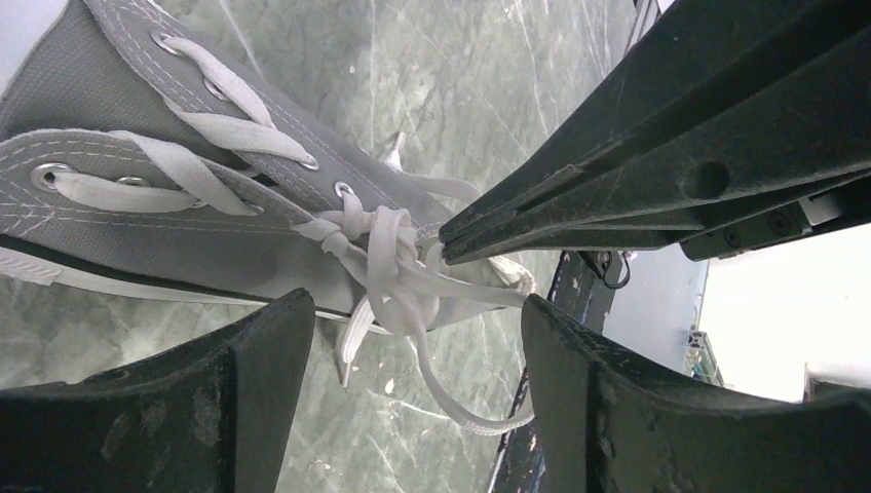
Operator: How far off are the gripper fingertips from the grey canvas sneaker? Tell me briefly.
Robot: It's 77 millimetres.
